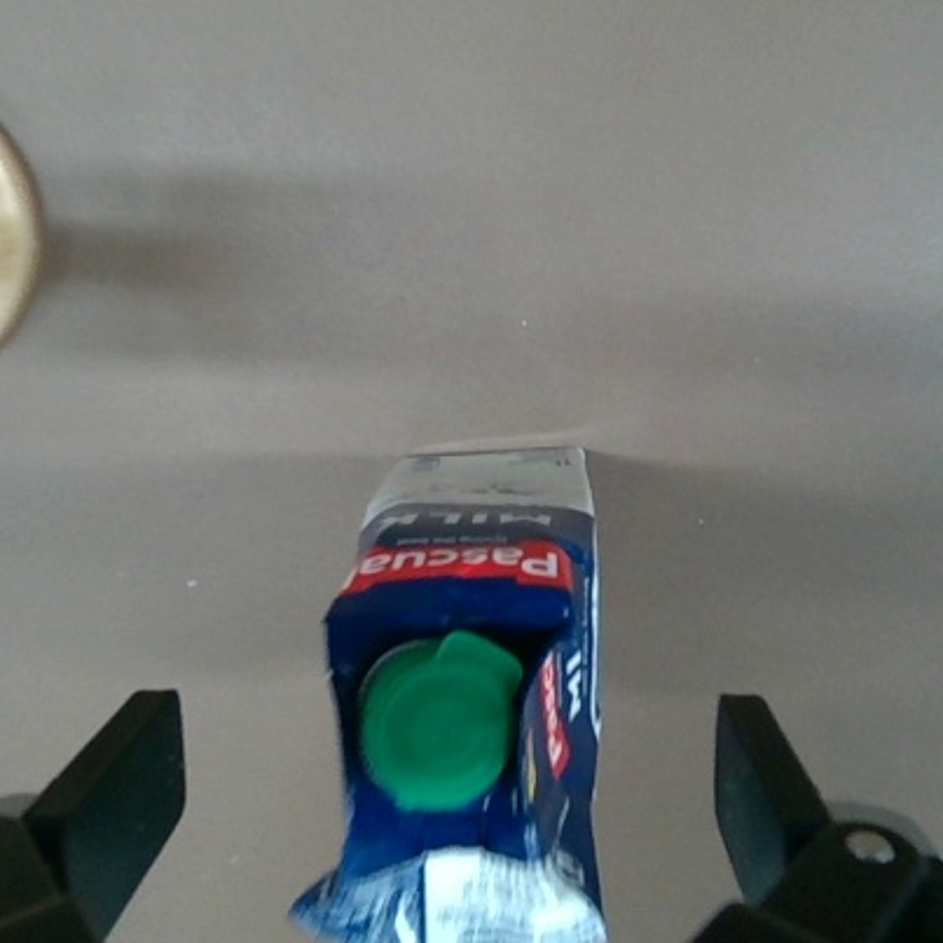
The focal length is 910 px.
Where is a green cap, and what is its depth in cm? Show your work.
Pixel: (434, 719)
Opposite edges: (441, 637), (441, 810)
Size in the image = 810 - 637 = 173 px
Actual size ≈ 3.3 cm
Distance = focal length * actual size / size in the image = 910 * 3.3 / 173 = 17.4 cm
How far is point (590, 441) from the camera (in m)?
0.37
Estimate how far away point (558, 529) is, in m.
0.23
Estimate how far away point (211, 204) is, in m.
0.35
